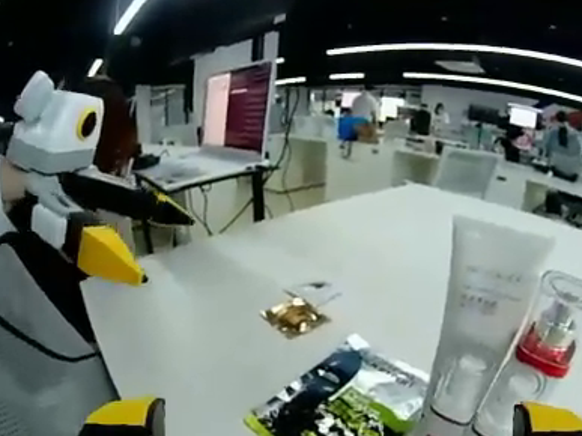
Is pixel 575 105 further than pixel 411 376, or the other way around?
pixel 575 105

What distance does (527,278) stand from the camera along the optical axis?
0.446 feet

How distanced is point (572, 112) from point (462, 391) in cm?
566.7

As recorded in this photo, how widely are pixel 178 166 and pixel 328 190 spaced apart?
2.556 m

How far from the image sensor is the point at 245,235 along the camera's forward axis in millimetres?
659

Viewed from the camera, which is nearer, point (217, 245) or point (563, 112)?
point (217, 245)

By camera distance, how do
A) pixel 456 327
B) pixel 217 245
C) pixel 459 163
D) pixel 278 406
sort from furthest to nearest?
pixel 459 163 → pixel 217 245 → pixel 278 406 → pixel 456 327

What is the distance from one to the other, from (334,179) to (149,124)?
3.304m

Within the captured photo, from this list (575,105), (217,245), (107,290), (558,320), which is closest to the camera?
(558,320)

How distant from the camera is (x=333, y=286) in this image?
0.454 m

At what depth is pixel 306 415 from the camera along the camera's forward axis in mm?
234

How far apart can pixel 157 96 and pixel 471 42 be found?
4.868 m

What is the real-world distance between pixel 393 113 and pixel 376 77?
2.481 ft

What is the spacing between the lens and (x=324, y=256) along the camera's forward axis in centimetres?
55.2

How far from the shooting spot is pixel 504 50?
3.387m

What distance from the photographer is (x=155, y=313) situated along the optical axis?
39.3cm

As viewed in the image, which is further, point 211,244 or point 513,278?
point 211,244

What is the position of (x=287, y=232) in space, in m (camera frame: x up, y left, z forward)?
(-0.030, 0.006, 0.669)

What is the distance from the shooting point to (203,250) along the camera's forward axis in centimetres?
59.3

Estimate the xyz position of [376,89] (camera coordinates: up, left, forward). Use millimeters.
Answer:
(2356, -1467, 5248)

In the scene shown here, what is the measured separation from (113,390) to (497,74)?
5.747 m

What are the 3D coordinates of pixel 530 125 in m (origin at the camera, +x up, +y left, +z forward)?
(1.582, -3.592, 3.740)

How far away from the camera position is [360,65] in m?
5.137
